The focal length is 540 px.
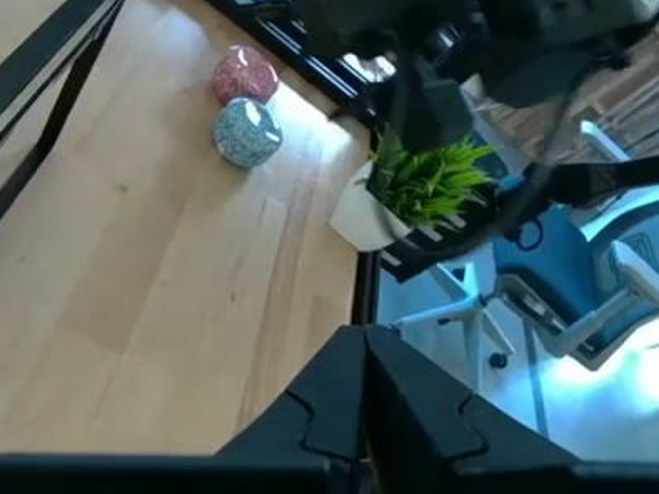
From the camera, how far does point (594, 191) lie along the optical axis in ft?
2.41

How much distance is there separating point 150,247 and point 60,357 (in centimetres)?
11.0

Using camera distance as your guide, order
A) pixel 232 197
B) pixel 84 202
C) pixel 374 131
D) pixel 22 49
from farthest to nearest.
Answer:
pixel 374 131 → pixel 232 197 → pixel 84 202 → pixel 22 49

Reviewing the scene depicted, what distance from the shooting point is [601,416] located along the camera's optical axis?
2555 mm

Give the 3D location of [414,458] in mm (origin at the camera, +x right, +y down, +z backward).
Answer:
(11, 27, -69)

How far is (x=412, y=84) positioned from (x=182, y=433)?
0.895 feet

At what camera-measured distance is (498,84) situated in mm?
285

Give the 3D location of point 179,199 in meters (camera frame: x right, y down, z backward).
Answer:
(-0.126, -0.040, -0.449)

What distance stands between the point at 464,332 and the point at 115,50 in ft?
5.85

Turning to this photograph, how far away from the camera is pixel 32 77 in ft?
0.63

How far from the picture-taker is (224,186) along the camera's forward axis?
0.49m

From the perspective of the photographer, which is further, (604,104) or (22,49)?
(604,104)

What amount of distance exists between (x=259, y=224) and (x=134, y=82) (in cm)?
16.9

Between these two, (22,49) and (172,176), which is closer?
(22,49)

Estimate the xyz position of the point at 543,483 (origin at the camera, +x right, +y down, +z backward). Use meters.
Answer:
(0.015, 0.017, -0.039)

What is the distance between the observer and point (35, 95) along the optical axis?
0.22 metres

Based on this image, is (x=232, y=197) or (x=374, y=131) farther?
(x=374, y=131)

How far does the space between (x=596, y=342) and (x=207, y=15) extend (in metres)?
1.50

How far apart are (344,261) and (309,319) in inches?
3.73

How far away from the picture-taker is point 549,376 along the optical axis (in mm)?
2420

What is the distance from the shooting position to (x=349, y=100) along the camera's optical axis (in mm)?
702

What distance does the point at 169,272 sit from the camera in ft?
1.34

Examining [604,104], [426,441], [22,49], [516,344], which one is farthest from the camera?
[604,104]
